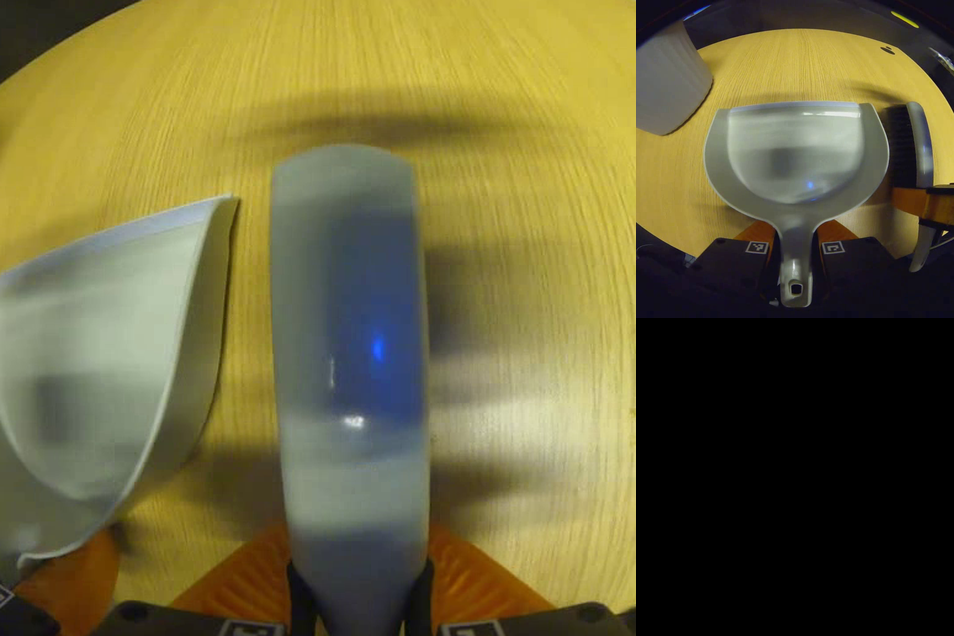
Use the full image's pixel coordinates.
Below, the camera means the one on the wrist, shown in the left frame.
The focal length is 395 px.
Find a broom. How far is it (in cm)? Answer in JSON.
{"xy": [348, 366], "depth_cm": 8.4}
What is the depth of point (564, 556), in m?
0.124
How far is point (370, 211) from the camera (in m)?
0.083
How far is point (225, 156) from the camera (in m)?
0.141
